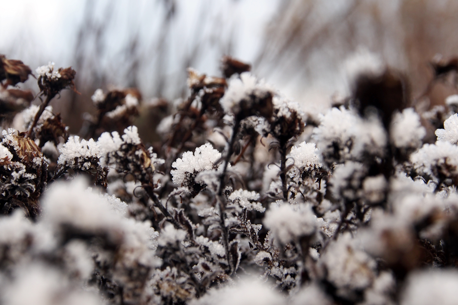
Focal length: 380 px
Operator: The dried flower head at pixel column 55, row 79 less wide than 0.029 m? Write 1 for yes and 0 for no.
Robot: 1
Operator: Edge to edge, how wide is the brown stem at pixel column 283, row 169?
Robot: ~0.002 m
Operator: Which of the two, the dried flower head at pixel column 55, row 79 or the brown stem at pixel column 283, row 169, is further from the camera?
Robot: the dried flower head
